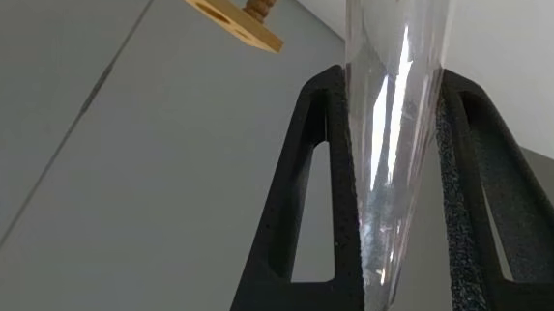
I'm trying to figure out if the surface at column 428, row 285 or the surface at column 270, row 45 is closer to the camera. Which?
the surface at column 270, row 45
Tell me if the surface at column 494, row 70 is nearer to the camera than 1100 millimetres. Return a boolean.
true
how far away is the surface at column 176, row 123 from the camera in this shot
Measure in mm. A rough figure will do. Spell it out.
six hundred nine millimetres
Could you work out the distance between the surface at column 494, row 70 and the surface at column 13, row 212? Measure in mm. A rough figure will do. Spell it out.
four hundred sixteen millimetres
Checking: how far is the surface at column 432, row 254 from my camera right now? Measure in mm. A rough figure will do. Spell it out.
eight hundred seventy-eight millimetres
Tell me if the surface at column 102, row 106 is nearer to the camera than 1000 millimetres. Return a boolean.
true
